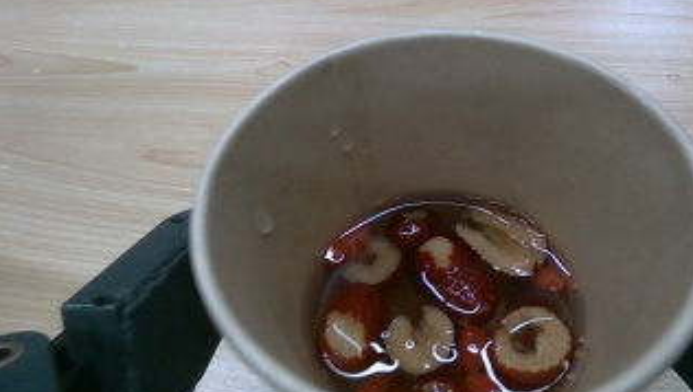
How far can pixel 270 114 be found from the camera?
3.42 inches

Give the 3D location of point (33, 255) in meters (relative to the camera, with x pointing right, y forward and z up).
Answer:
(-0.111, 0.180, -0.021)

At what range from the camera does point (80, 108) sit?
22.9 centimetres

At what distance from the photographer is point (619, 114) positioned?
0.079 meters

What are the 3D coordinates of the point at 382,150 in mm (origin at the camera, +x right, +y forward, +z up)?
(8, 107, 10)

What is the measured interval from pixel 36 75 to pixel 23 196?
0.272 feet

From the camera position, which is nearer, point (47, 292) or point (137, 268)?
point (137, 268)

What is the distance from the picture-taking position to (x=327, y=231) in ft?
0.364

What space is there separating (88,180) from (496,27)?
19.2 centimetres

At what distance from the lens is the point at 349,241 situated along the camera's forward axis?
115 mm

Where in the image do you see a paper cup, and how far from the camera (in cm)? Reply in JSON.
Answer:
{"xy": [459, 237], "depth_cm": 11.0}

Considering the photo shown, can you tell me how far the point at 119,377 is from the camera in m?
0.063

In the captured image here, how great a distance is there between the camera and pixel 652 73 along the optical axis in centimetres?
19.1

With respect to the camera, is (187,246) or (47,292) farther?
(47,292)

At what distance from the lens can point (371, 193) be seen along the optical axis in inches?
4.58

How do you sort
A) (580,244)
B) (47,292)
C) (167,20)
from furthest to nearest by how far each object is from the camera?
(167,20) → (47,292) → (580,244)

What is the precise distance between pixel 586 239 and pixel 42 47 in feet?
0.935

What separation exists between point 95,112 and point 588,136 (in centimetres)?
21.2
